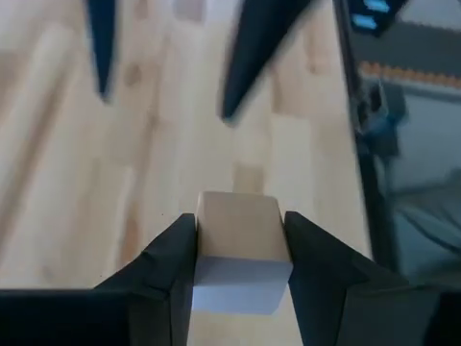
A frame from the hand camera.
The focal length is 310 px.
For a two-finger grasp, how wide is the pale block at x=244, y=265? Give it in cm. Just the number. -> 2.7
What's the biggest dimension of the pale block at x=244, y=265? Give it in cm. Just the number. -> 3.9
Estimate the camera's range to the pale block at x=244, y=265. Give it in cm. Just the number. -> 9.2
